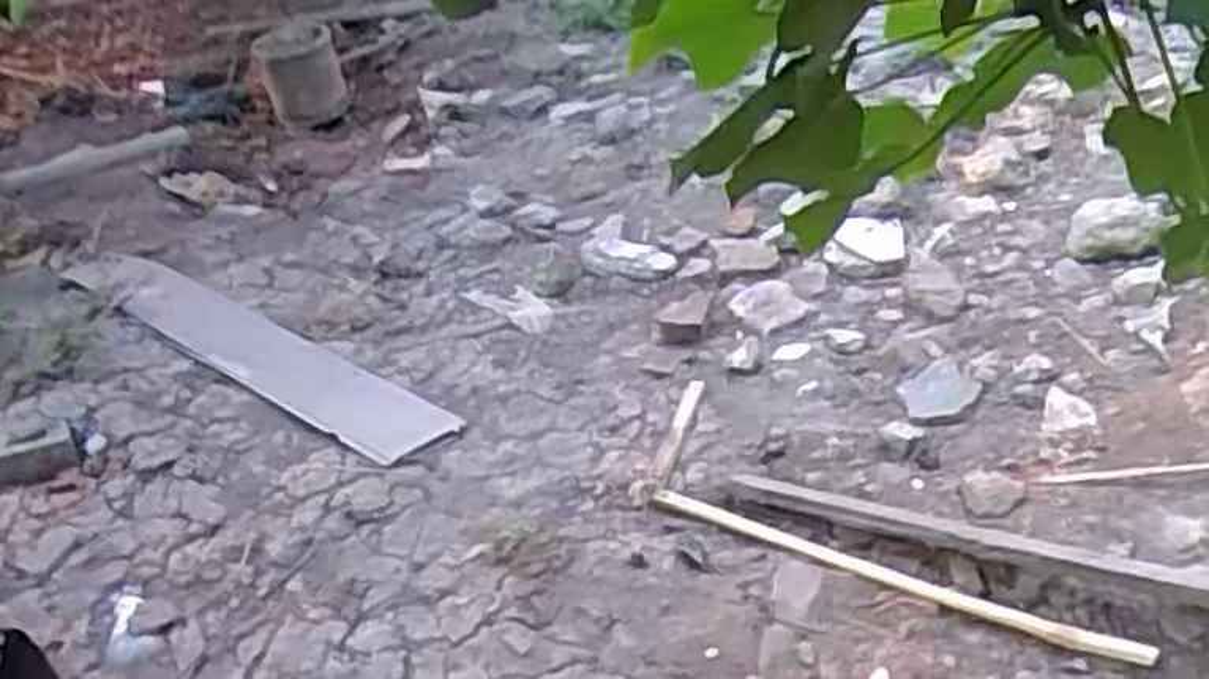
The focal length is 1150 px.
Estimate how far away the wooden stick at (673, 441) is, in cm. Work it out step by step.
Opposite edges: (701, 380), (655, 484)
True size ≈ 13.3 cm
Size in pixels = √((701 - 655)² + (484 - 380)²) = 114 px
Distance = focal length × true size / size in pixels = 1150 × 13.3 / 114 = 134.2 cm
